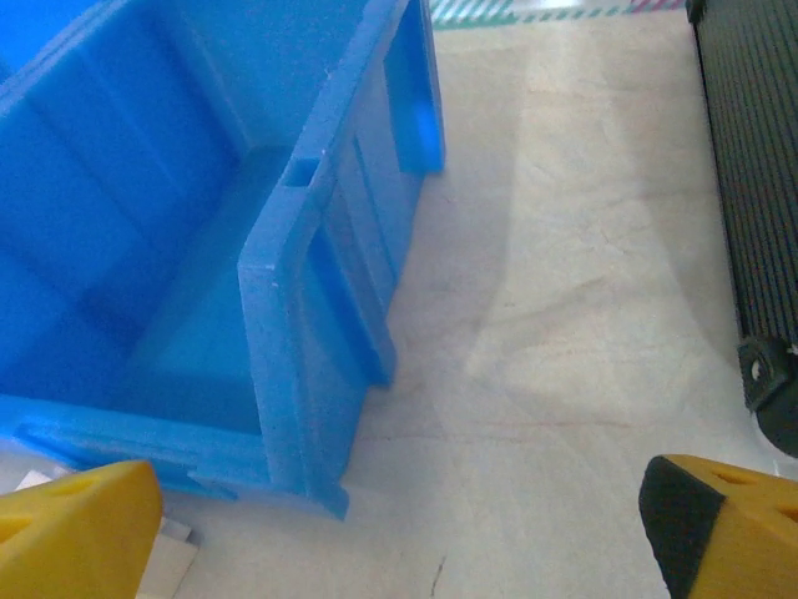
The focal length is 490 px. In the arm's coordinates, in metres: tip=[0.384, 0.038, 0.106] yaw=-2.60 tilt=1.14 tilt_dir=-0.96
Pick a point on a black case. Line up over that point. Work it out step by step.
Black case: pixel (748, 187)
Spot straight below the gripper: (447, 575)
Offset right in the image ≈ 0.129 m
Offset up in the image ≈ 0.119 m
Image right, in the arm's axes = (cos(yaw), sin(yaw)) = (cos(-2.60), sin(-2.60)) = (-0.857, -0.516)
Image up, in the arm's axes = (-sin(yaw), cos(yaw)) = (0.516, -0.857)
Move = offset right × image right + offset up × image up = 0.129 × (-0.857, -0.516) + 0.119 × (0.516, -0.857) = (-0.049, -0.169) m
New position = tip + move = (0.384, 0.038) + (-0.049, -0.169) = (0.335, -0.131) m
Distance to move = √((-0.049)² + (-0.169)²) = 0.176 m
Lined up before moving (within 0.02 m)? 0.176 ≥ 0.02, so no
